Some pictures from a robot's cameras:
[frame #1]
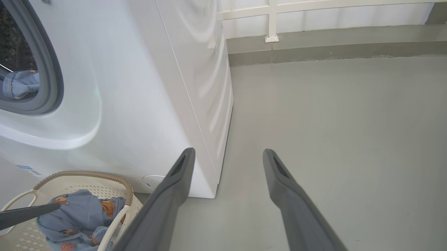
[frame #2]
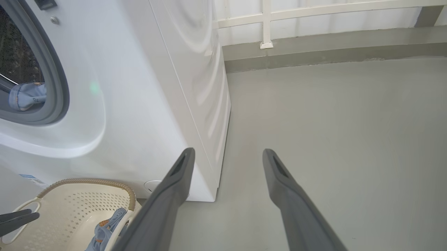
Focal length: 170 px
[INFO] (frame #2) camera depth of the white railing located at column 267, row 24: 86 cm.
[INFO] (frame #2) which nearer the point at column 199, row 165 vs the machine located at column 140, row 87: The machine located at column 140, row 87.
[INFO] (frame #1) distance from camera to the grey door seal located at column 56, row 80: 23 cm.
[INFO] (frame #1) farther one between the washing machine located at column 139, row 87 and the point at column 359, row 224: The point at column 359, row 224.
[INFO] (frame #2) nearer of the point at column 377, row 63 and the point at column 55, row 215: The point at column 55, row 215.
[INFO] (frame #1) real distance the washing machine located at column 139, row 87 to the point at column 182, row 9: 13 cm.
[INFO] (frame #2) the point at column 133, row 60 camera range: 18 cm.
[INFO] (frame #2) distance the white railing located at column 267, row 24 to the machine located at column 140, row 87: 87 cm.
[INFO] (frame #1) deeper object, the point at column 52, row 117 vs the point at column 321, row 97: The point at column 321, row 97.
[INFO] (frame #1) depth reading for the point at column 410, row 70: 67 cm.
